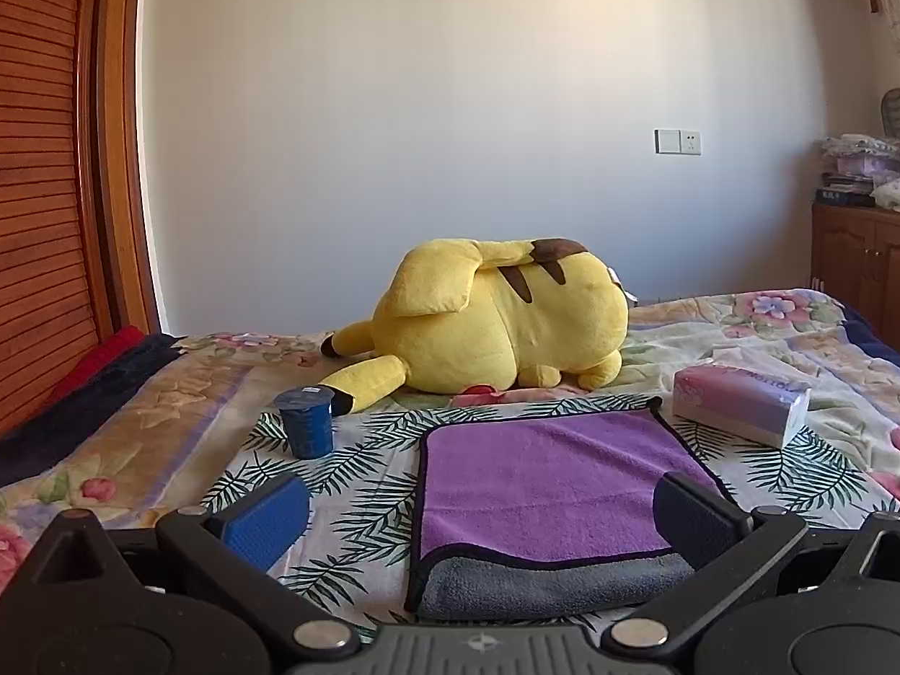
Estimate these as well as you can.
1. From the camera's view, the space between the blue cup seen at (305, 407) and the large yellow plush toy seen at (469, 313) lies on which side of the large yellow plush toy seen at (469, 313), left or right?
left
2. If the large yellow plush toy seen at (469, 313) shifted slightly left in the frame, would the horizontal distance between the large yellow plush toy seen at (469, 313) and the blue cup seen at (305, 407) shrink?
yes
